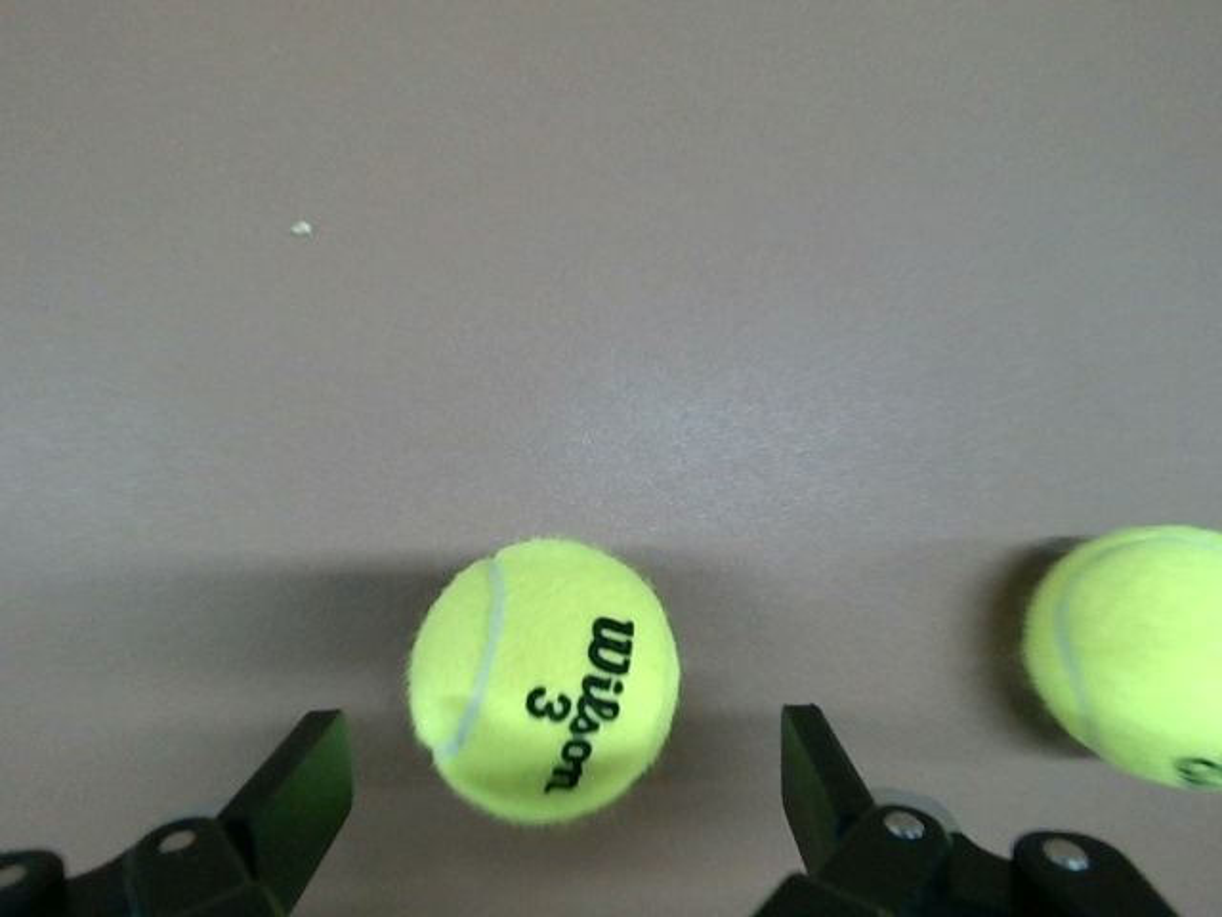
Measured across, the ball comes to 65 millimeters.
